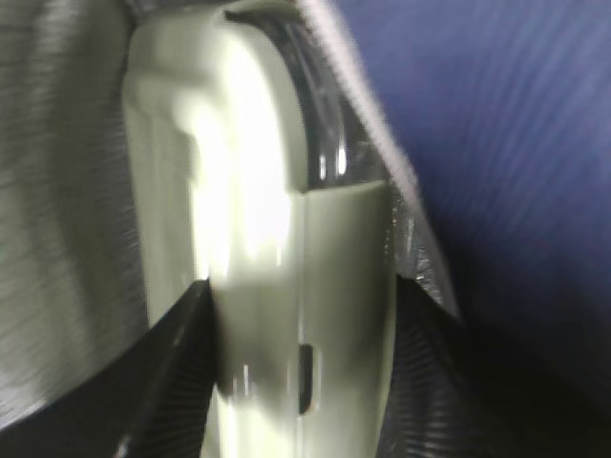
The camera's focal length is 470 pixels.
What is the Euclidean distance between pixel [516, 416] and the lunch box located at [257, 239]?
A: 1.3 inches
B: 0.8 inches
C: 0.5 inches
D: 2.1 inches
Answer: D
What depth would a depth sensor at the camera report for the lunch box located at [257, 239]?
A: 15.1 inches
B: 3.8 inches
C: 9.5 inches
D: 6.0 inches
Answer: B
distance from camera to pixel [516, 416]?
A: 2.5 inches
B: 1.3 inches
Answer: A
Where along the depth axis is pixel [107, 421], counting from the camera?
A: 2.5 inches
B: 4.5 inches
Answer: A
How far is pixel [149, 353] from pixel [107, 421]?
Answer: 0.8 inches
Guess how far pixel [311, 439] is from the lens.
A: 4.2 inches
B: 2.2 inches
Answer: A
